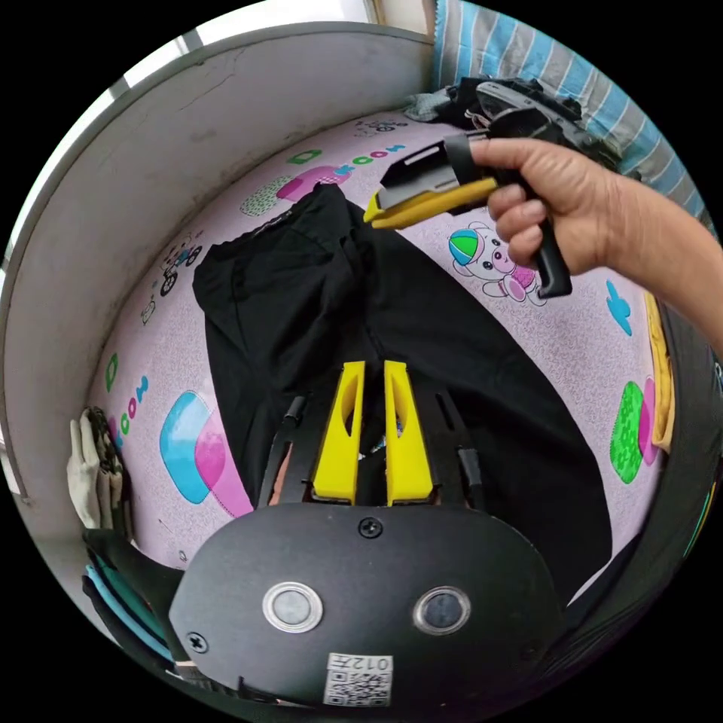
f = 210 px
In this image, the surface at (306, 196) is behind the surface at (459, 265) by roughly 3 inches.
The range from the camera to the surface at (529, 448) is 6 inches.
Between the surface at (237, 533) and the surface at (315, 234), the one more in the foreground is the surface at (237, 533).
Looking through the camera, the surface at (181, 327) is about 10 inches away.
Along the camera's viewing axis, the surface at (190, 365) is 10 inches out.
